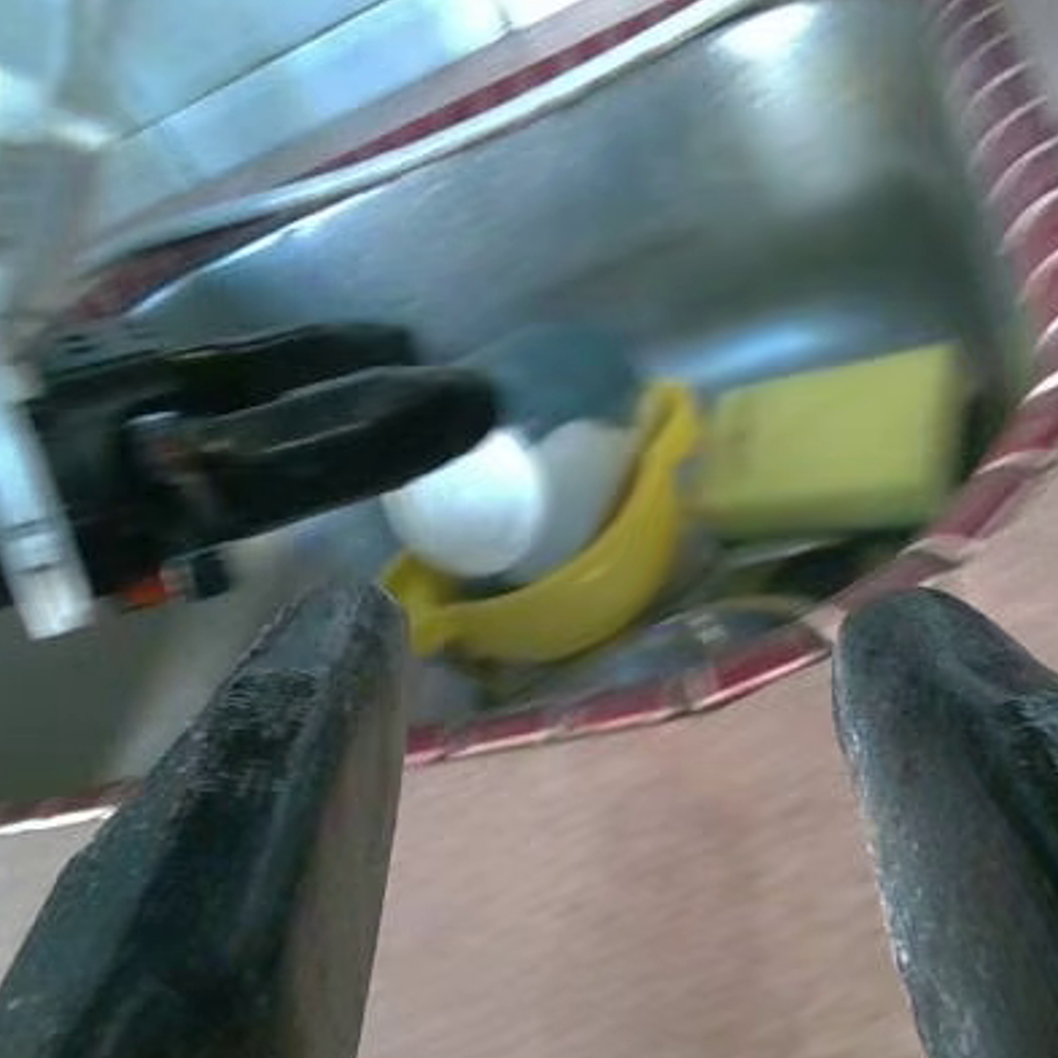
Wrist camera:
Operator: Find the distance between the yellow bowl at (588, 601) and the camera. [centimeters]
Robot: 38.0 cm
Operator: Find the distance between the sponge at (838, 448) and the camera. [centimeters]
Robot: 39.3 cm
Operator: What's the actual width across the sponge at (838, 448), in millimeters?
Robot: 95 mm
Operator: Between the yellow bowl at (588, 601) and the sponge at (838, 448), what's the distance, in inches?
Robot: 4.2 in
